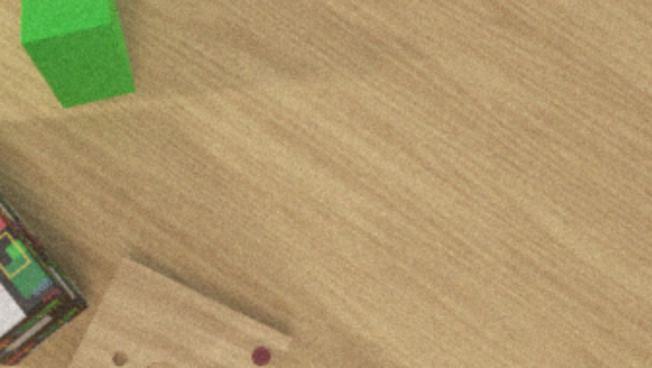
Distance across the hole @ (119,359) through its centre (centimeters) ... 0.8 centimetres
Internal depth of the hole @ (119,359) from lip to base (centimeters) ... 1.1 centimetres
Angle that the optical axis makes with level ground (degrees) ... 78°
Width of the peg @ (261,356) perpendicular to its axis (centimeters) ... 1.0 centimetres
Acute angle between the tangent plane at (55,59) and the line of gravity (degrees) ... 0°
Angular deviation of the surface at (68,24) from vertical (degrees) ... 48°
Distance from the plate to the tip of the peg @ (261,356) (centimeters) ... 1.4 centimetres
